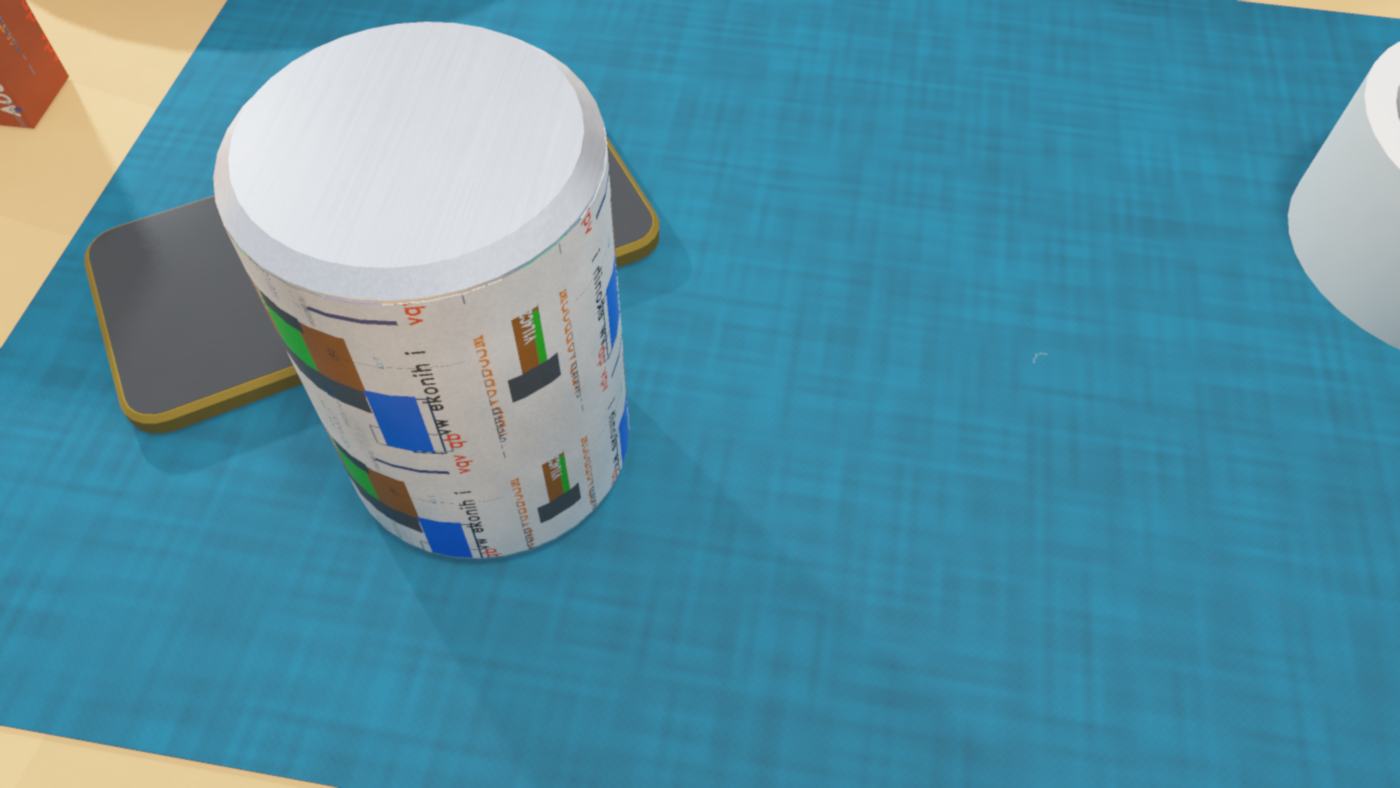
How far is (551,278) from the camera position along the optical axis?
0.207 m

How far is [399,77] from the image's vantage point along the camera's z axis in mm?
220

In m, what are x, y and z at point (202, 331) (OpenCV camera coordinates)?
(-0.139, -0.017, 0.311)

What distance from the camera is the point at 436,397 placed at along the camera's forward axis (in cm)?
21.9

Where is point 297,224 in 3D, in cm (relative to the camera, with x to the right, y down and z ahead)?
(-7.1, -3.0, 19.8)

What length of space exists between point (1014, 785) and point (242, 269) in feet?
0.818

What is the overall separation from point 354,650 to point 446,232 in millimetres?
121

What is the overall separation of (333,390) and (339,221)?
41 mm

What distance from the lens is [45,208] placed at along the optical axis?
349 millimetres

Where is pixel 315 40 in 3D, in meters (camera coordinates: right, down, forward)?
(-0.136, -0.125, 0.394)

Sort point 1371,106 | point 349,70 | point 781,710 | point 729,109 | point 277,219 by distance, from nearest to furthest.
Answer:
1. point 277,219
2. point 349,70
3. point 781,710
4. point 1371,106
5. point 729,109

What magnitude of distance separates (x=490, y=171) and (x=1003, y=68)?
0.802ft

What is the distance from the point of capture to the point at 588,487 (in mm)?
275

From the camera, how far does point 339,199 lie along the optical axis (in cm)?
20.1

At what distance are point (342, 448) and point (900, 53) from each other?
0.245 metres

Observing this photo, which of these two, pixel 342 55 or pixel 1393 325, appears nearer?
pixel 342 55

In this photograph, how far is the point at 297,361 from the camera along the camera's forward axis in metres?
0.227

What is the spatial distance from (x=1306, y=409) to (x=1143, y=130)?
0.371 feet

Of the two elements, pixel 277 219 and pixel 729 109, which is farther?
pixel 729 109

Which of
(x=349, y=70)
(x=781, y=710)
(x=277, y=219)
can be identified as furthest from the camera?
(x=781, y=710)

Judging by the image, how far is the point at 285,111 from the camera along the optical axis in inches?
8.42

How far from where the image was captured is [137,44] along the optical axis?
0.393 metres

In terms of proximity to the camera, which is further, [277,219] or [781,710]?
[781,710]
